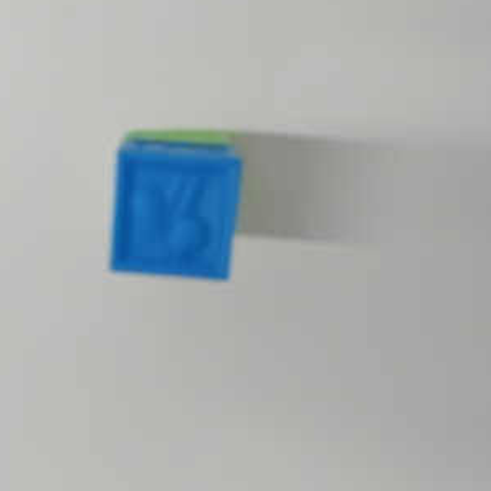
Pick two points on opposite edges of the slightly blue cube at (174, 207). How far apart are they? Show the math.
Physical size ~ 5.2 cm
Edge pixels: (116, 204), (237, 212)
Size in pixels = sqrt((237 - 116)**2 + (212 - 204)**2) = 121 px
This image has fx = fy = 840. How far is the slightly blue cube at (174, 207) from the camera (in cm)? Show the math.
Distance from the camera = focal length * physical size / size in pixels = 840 * 5.2 / 121 = 36.1 cm
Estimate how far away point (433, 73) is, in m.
0.440
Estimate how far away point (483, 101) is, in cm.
44.4
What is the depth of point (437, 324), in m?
0.478
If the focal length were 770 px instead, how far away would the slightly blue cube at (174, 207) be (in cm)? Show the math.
Distance from the camera = focal length * physical size / size in pixels = 770 * 5.2 / 121 = 33.1 cm
